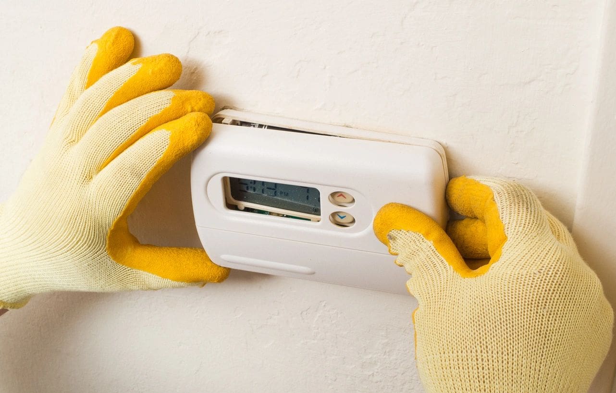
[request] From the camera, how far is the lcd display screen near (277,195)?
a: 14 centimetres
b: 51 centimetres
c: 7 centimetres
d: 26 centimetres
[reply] b: 51 centimetres
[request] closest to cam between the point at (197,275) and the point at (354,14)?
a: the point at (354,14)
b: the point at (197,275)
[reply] a: the point at (354,14)
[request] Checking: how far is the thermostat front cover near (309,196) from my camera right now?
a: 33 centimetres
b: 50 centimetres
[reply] b: 50 centimetres
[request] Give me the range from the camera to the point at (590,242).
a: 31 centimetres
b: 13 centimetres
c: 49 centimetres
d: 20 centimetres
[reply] c: 49 centimetres
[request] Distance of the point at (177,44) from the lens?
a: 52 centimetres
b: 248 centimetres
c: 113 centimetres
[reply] a: 52 centimetres
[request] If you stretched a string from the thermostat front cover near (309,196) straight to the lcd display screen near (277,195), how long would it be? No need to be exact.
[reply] 2 centimetres.
